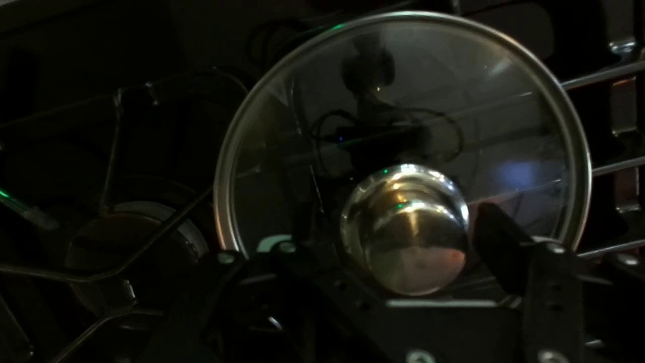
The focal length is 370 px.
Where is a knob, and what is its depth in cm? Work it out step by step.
Position in the image: (413, 247)
Edges: (360, 183), (460, 272)
Size in the image = sqrt((460 - 360)**2 + (272 - 183)**2) = 134 px
Real size ~ 5.7 cm
Depth = focal length * real size / size in the image = 370 * 5.7 / 134 = 15.7 cm
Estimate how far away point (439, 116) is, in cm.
19.1
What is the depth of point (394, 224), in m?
0.149
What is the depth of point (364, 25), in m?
0.168
